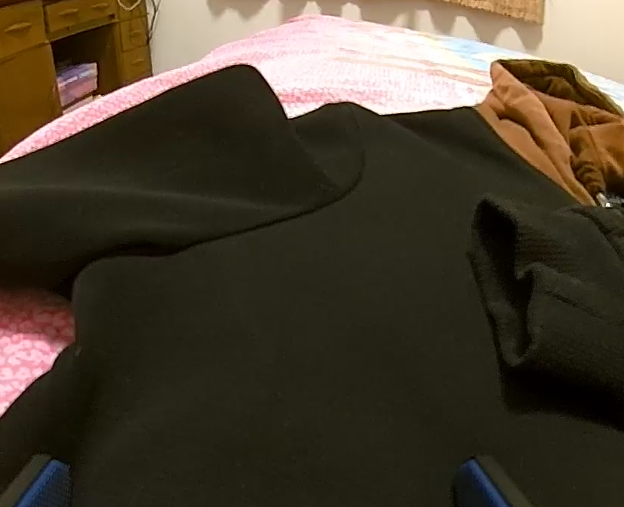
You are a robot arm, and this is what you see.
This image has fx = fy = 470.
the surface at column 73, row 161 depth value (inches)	7.0
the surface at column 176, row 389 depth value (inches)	3.9
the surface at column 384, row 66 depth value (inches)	21.0
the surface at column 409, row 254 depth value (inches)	5.8
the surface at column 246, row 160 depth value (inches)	6.7
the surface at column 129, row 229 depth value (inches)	5.2
